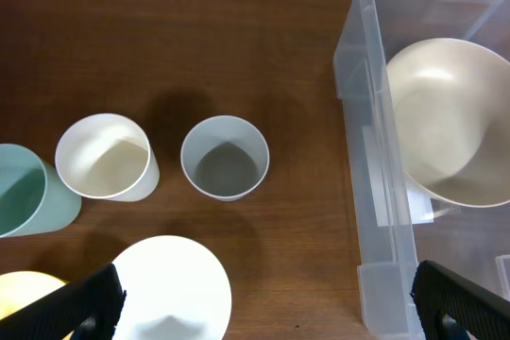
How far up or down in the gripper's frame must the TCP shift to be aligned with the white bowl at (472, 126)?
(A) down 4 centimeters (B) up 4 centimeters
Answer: A
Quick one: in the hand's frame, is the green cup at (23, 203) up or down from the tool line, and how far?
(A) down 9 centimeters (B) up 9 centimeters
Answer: A
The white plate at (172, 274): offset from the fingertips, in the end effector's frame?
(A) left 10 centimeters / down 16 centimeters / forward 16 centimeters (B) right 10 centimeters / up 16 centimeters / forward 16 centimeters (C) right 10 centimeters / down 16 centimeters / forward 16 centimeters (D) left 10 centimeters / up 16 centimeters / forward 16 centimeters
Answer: A
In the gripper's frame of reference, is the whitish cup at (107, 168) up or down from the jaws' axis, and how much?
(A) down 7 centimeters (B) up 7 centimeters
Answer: A
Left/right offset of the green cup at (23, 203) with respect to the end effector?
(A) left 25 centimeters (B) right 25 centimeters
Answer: A
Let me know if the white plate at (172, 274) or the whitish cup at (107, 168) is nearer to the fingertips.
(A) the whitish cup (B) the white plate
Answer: B
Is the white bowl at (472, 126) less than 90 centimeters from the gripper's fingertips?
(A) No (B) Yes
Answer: B
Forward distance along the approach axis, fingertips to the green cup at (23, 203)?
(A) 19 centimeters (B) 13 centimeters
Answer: A
